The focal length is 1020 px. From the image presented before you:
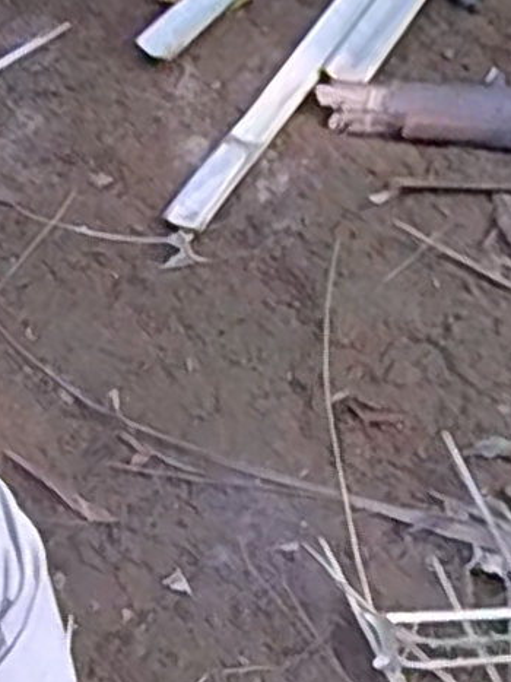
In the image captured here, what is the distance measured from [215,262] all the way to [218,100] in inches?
9.81

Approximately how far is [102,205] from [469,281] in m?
0.386

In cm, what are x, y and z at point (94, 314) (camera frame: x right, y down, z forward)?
(-15.7, -2.5, 98.9)

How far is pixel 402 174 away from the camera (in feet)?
3.693

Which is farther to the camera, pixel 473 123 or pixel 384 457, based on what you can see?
pixel 473 123

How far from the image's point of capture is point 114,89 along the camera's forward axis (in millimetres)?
1194

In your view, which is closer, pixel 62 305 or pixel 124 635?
pixel 124 635

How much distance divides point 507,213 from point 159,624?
569mm

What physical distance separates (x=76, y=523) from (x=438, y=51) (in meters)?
0.738

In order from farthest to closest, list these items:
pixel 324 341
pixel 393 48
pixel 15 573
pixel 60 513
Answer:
pixel 393 48 > pixel 324 341 > pixel 60 513 > pixel 15 573

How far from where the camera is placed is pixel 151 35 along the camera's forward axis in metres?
1.234

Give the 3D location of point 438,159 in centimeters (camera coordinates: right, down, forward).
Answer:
(19.8, -19.5, 114.0)

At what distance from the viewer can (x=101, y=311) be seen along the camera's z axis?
99.1 cm

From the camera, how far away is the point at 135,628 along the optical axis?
0.800 m

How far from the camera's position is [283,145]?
1145 mm

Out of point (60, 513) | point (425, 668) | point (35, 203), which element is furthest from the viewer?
point (35, 203)

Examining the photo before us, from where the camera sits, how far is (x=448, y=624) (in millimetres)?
797

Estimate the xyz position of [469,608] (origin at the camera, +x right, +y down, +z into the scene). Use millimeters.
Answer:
(170, 213, 808)

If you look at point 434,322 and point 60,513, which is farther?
point 434,322

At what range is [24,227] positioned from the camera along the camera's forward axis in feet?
3.479

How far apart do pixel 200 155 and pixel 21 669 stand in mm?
692

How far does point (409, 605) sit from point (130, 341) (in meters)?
0.358

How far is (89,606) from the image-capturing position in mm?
806
